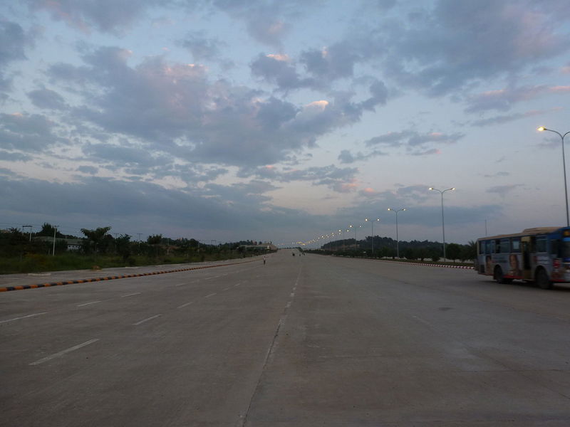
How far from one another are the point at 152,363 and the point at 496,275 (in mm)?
24429

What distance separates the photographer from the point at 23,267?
38.7 m

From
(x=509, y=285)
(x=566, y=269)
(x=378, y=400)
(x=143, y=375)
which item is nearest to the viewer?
(x=378, y=400)

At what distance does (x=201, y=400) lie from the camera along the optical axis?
582cm

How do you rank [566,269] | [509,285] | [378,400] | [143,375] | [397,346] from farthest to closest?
1. [509,285]
2. [566,269]
3. [397,346]
4. [143,375]
5. [378,400]

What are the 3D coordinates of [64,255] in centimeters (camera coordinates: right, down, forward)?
(-2481, 477, 5212)

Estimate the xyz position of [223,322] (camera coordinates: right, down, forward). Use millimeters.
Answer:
(-1650, 2927, 12398)

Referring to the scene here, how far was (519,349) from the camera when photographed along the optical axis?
8680 millimetres

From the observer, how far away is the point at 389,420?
5.09 metres

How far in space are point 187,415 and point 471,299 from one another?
15.2 meters

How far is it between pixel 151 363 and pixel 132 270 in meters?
42.2

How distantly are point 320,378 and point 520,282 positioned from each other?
25.3 metres

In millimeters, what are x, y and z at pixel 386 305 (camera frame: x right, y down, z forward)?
(3488, 3170, 15914)

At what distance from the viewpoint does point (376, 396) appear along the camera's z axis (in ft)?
19.5

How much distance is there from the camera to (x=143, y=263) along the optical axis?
62375 mm

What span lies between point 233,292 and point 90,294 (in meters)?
6.41

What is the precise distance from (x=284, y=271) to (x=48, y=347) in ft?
118

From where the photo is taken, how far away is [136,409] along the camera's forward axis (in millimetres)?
5504

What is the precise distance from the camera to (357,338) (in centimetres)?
995

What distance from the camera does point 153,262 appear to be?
67750mm

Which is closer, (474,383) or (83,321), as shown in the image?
(474,383)

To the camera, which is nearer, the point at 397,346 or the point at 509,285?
the point at 397,346

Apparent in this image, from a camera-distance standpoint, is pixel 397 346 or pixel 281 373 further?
pixel 397 346
